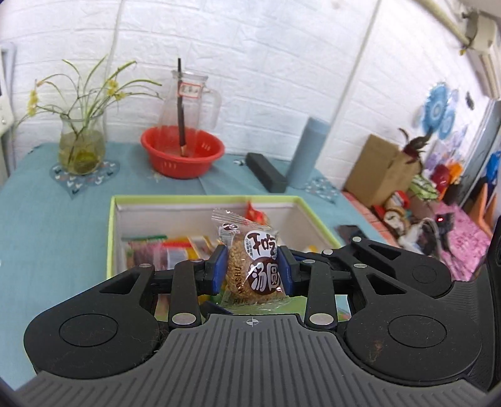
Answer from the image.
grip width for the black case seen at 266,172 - 56 mm
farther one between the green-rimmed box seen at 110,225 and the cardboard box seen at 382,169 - the cardboard box
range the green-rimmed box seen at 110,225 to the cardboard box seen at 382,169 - 858 mm
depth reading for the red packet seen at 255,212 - 300 mm
